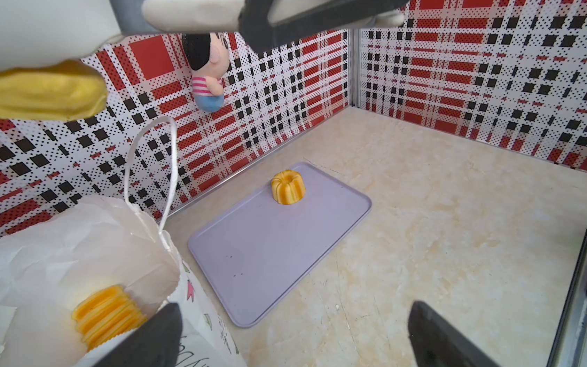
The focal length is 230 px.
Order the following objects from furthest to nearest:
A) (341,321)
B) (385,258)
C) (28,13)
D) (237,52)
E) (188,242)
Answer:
(237,52)
(188,242)
(385,258)
(341,321)
(28,13)

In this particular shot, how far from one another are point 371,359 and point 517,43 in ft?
2.408

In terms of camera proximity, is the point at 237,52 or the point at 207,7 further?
the point at 237,52

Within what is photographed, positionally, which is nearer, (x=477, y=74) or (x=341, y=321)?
(x=341, y=321)

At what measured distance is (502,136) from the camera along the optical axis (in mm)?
675

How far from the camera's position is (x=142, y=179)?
60.6cm

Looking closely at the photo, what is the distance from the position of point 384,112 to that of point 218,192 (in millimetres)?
711

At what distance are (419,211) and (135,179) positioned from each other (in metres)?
0.689

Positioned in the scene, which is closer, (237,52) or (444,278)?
(444,278)

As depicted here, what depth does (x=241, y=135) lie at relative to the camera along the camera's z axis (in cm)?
76.2

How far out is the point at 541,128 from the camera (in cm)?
60.1

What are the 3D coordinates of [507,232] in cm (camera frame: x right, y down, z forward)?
(41.5, 8.8, 45.7)

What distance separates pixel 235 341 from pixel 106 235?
24.8 cm

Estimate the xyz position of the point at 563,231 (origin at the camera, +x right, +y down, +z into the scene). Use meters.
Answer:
(0.507, 0.084, 0.440)

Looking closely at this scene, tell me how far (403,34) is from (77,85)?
0.894 m

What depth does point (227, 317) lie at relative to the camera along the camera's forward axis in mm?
416

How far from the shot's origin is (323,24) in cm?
11.0

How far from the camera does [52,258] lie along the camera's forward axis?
0.891 feet

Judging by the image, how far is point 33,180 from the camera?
1.520ft

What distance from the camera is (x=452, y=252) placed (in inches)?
17.44

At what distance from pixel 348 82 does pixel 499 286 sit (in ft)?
2.650

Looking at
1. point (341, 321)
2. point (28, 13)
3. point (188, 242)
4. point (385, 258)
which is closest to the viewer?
point (28, 13)

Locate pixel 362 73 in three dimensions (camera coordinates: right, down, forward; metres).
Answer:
(0.278, -0.415, 0.940)
